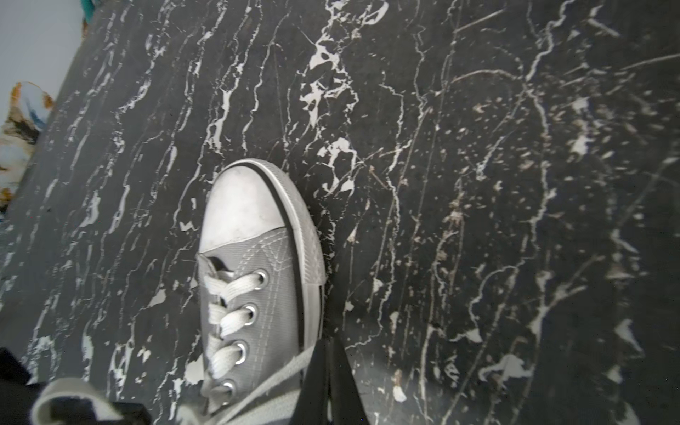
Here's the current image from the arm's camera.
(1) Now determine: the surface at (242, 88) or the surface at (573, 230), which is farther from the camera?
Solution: the surface at (242, 88)
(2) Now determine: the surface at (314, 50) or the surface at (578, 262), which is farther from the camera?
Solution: the surface at (314, 50)
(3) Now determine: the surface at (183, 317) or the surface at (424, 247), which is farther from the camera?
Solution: the surface at (183, 317)
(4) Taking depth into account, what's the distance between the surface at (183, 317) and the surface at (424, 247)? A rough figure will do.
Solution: 8 inches
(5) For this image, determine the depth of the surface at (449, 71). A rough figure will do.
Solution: 6 inches
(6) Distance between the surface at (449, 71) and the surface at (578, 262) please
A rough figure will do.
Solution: 5 inches
